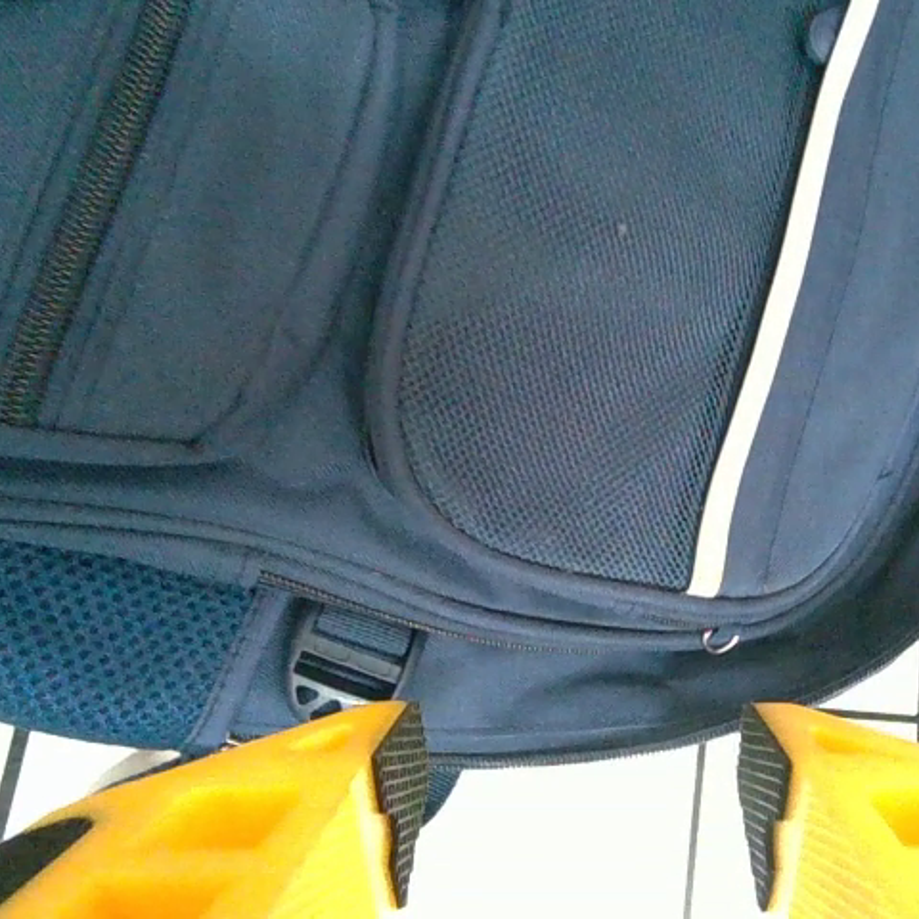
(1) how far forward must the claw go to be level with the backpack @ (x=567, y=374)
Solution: 10.9cm
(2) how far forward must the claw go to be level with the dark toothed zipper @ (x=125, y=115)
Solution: 9.6cm
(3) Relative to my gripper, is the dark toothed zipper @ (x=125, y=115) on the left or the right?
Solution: left
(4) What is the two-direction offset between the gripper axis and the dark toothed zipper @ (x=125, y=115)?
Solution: left: 9.1cm / up: 6.8cm
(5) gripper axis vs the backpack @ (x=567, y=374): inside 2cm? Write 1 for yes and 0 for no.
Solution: 1
